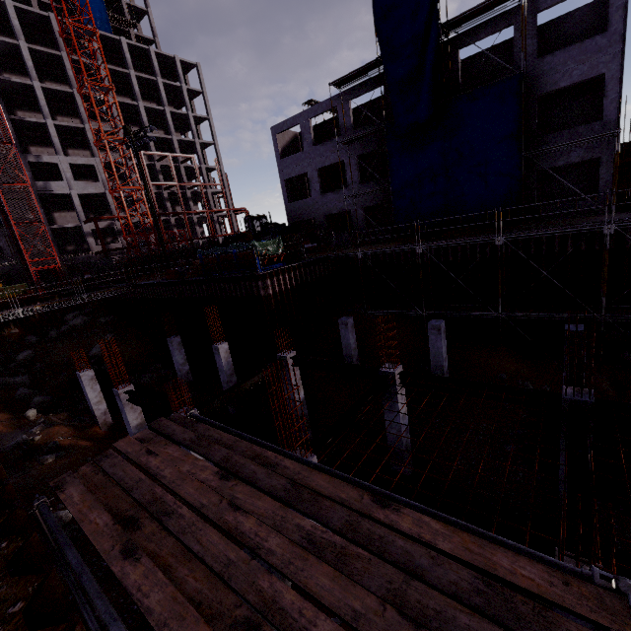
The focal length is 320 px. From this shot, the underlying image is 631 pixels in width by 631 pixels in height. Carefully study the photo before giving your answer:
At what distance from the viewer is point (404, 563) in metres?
1.77

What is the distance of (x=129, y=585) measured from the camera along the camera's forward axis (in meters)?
1.90

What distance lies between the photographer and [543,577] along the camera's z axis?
5.24 ft

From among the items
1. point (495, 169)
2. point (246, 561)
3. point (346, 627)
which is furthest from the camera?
point (495, 169)

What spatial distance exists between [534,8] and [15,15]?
51623 mm

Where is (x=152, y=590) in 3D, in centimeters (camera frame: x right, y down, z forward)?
(-96, 161, 185)

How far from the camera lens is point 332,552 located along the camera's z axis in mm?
1893

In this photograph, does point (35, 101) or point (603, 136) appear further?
point (35, 101)

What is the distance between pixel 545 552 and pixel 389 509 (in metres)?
7.41

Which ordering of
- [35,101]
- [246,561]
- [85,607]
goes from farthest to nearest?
[35,101], [85,607], [246,561]

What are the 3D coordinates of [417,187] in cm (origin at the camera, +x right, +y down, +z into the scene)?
(702, -878, 2170)

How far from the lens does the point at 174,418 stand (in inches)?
151

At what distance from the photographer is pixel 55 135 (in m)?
38.2

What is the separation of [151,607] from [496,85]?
24107 mm

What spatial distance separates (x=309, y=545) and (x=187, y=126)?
68.9m

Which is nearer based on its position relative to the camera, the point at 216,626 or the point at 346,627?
the point at 216,626

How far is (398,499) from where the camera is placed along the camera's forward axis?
2213 mm

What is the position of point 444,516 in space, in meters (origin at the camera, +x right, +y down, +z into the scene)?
(0.83, 1.29, 2.03)

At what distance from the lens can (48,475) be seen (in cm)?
1297

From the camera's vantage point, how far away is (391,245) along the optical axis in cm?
2092

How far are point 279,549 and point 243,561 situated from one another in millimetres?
228

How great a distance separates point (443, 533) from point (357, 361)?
1657 cm

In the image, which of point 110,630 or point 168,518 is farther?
point 168,518
